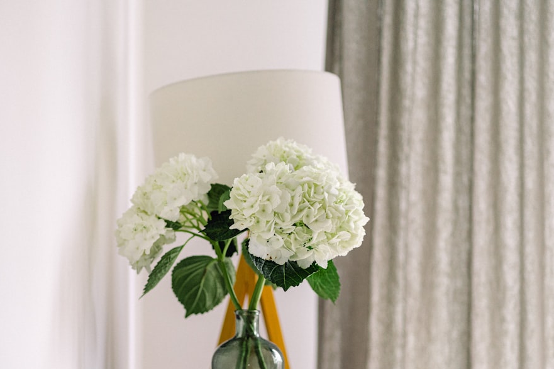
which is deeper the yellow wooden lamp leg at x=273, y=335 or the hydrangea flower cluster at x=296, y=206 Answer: yellow wooden lamp leg
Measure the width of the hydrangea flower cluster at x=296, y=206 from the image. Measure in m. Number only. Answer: 0.18
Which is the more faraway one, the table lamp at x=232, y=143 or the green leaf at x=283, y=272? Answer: table lamp
